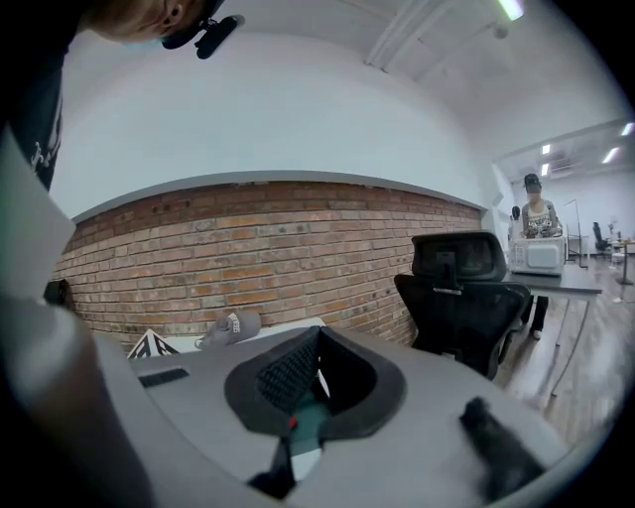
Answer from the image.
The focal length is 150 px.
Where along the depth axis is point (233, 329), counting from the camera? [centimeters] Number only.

49

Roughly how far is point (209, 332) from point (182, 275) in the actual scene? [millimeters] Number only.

303

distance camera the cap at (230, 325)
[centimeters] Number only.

48

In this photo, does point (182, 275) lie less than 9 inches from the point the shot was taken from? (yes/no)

No.

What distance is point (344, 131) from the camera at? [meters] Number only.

0.67

